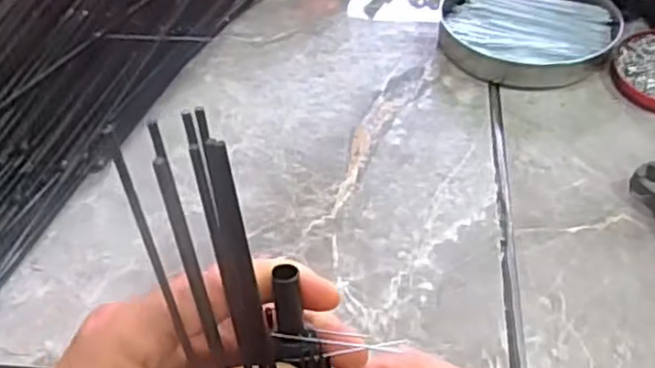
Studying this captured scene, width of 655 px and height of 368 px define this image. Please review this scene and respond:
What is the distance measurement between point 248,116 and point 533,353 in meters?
0.259

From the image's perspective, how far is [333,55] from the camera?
21.55 inches

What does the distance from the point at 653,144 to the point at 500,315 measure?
186mm

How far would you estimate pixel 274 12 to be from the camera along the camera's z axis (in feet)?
1.908

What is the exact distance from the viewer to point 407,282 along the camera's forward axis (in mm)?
419

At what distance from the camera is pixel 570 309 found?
15.91 inches

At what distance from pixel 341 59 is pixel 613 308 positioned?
27.3 centimetres

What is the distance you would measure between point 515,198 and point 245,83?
21.8cm

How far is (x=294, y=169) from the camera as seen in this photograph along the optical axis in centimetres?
47.6

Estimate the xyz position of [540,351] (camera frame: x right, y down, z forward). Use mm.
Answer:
(124, 98, 388)

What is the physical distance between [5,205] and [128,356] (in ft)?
0.822

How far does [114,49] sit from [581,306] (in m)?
0.366

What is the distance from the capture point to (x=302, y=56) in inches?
21.54

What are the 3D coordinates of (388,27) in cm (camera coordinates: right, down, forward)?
(5.1, -12.6, 57.1)

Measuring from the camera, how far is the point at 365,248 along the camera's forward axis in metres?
0.434

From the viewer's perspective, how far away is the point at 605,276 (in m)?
0.416

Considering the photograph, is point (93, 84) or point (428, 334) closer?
point (428, 334)

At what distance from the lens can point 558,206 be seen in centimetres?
45.3

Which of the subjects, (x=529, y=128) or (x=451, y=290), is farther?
(x=529, y=128)

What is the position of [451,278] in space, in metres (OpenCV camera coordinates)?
(0.077, 0.059, 0.420)

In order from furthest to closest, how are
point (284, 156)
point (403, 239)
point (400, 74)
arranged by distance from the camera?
point (400, 74), point (284, 156), point (403, 239)

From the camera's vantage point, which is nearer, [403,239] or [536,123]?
[403,239]

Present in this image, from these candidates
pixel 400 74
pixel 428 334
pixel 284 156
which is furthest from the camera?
pixel 400 74
